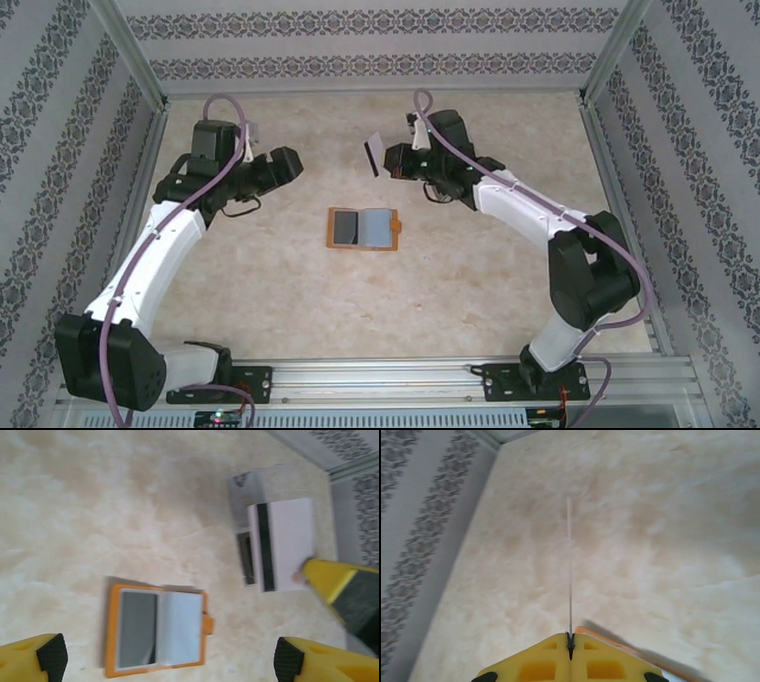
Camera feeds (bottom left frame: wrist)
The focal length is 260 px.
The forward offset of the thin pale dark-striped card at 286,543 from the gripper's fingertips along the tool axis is 155 mm.
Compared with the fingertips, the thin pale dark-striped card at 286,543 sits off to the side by 109 mm to the right.
